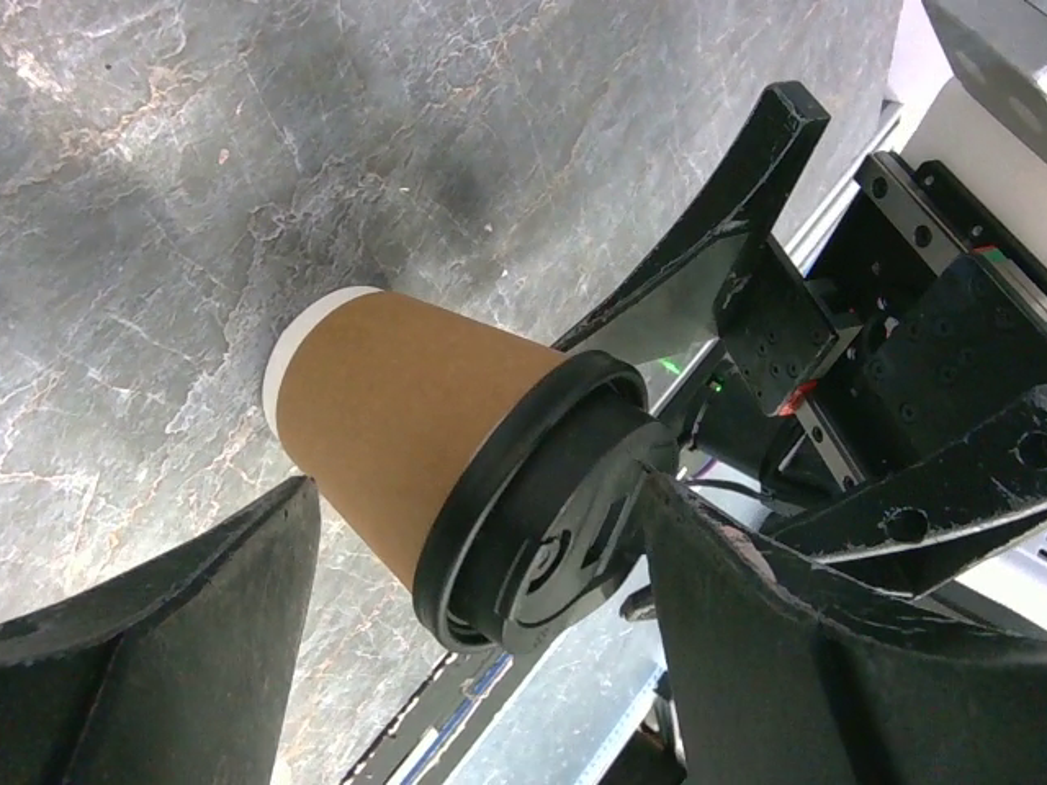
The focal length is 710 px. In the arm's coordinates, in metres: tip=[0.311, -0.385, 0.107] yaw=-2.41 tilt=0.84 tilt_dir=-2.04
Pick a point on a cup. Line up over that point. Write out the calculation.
Cup: pixel (413, 417)
Going straight down, the gripper lands at: (243, 331)
Offset right in the picture ~ 0.011 m
Offset up in the picture ~ -0.006 m
Picture right, in the arm's axes = (cos(yaw), sin(yaw)) = (cos(-2.41), sin(-2.41)) = (-0.744, -0.668)
Picture up, in the arm's axes = (-sin(yaw), cos(yaw)) = (0.668, -0.744)
Move = offset right * picture right + offset up * picture up = 0.011 * (-0.744, -0.668) + (-0.006) * (0.668, -0.744) = (-0.012, -0.003) m
Goal = tip + move = (0.311, -0.385) + (-0.012, -0.003) = (0.299, -0.388) m
Length of the move = sqrt((-0.012)**2 + (-0.003)**2) = 0.012 m
Already lined up (within 0.02 m)? 0.012 < 0.02, so yes
